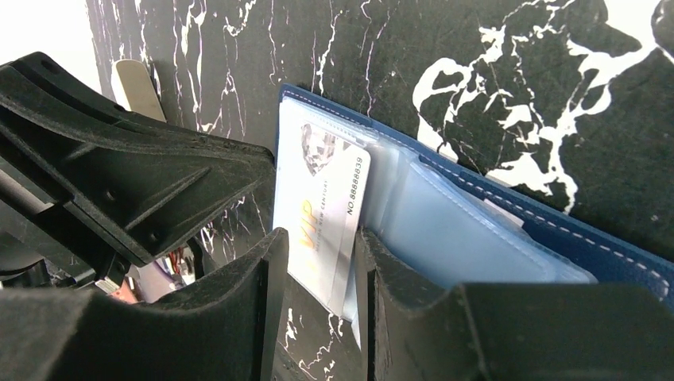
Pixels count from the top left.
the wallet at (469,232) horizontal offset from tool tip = right: 1.9 in
